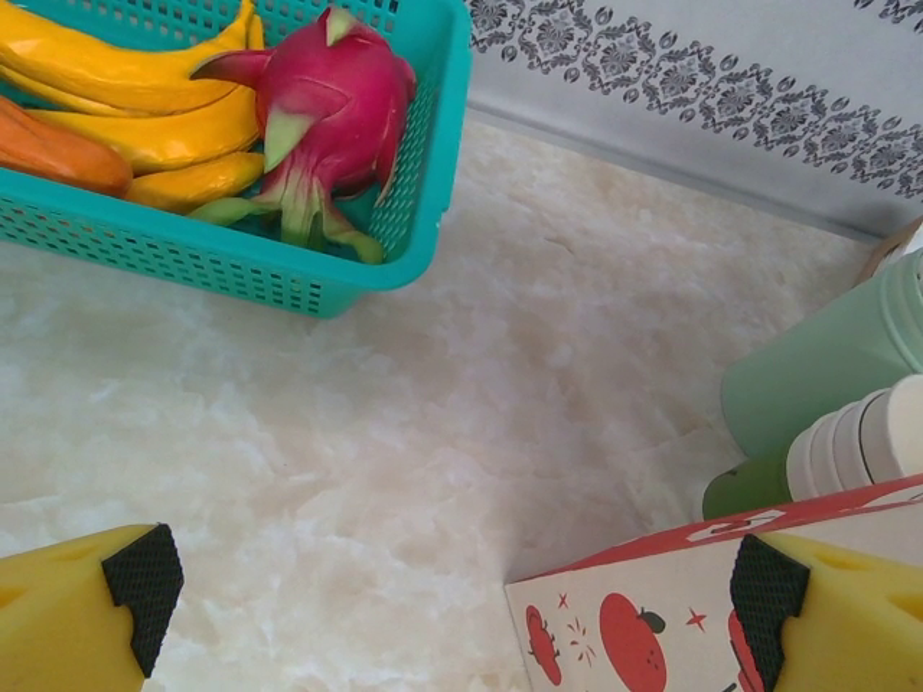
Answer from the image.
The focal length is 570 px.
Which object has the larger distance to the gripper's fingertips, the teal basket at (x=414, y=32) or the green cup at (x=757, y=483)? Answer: The teal basket.
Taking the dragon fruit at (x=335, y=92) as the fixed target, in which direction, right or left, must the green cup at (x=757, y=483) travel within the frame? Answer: Left.
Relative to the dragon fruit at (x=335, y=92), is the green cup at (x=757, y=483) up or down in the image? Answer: Down.
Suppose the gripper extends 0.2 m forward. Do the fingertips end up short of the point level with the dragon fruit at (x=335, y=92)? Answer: Yes.
